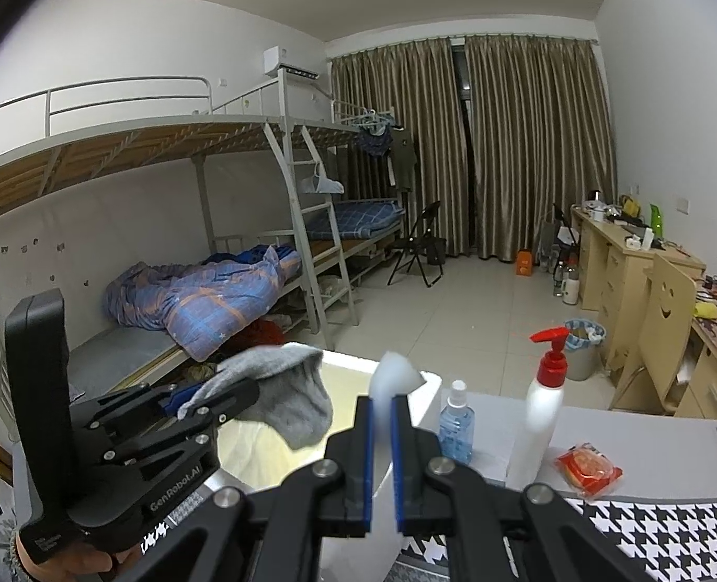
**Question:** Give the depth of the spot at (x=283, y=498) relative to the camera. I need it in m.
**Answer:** 0.06 m

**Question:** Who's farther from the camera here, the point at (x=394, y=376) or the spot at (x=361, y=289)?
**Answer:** the spot at (x=361, y=289)

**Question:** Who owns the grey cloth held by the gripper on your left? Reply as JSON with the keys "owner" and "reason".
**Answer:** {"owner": null, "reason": "The photo can't show who owns the cloth."}

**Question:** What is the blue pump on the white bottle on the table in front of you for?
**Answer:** The pump on the white bottle is red, not blue, and it looks made for dispensing what's inside.

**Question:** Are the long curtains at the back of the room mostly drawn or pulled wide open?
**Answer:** Mostly drawn

